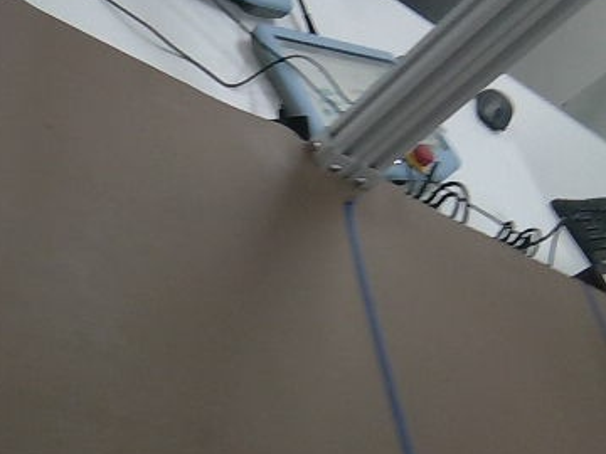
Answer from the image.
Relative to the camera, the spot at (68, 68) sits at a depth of 51.3 centimeters.
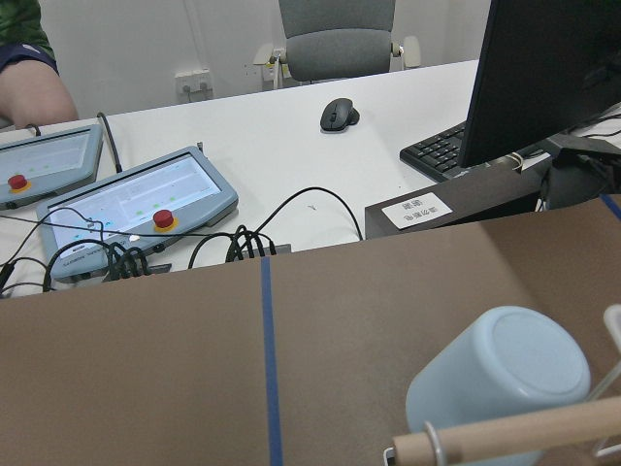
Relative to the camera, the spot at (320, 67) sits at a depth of 178.3 centimeters.
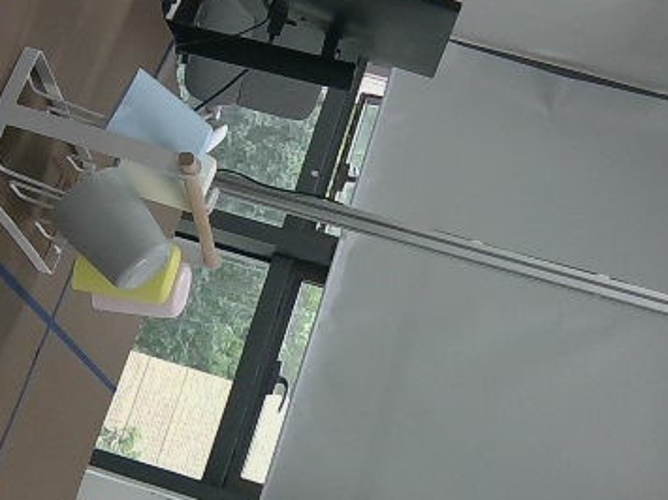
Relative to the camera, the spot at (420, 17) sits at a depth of 107.0 centimeters.
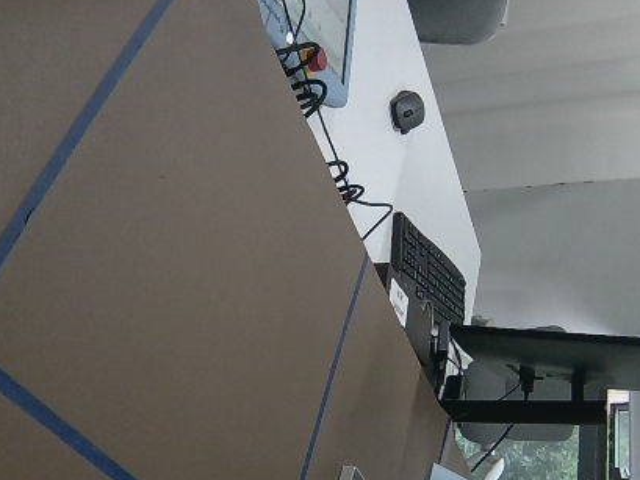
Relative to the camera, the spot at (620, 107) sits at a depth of 244.9 centimeters.
